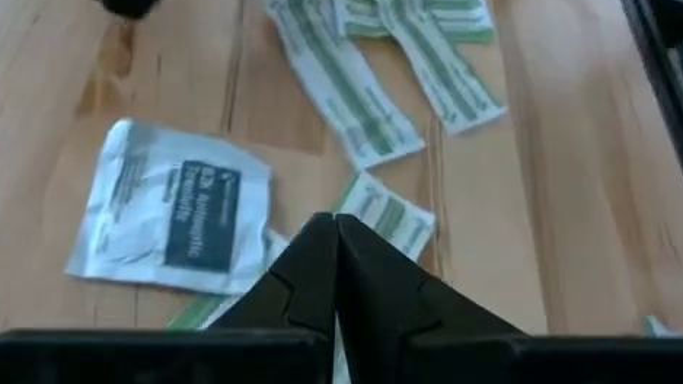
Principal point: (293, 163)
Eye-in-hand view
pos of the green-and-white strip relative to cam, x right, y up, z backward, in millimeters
34, -17, -172
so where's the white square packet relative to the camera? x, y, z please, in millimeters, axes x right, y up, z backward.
-38, -14, -152
